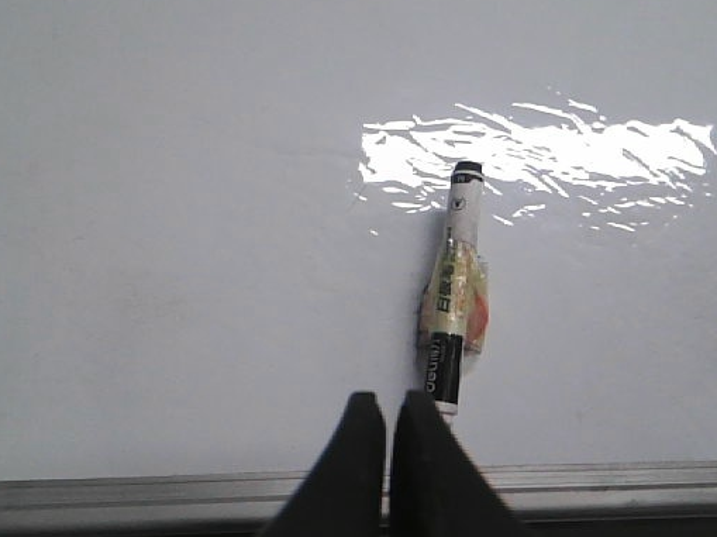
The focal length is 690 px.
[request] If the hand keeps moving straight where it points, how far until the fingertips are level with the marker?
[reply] 6.5 in more.
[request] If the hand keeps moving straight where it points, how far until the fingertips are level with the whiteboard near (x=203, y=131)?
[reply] 9.2 in more.
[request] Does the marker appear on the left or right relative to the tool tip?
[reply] From what I can see, right.
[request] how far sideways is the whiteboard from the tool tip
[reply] 3.4 in left.
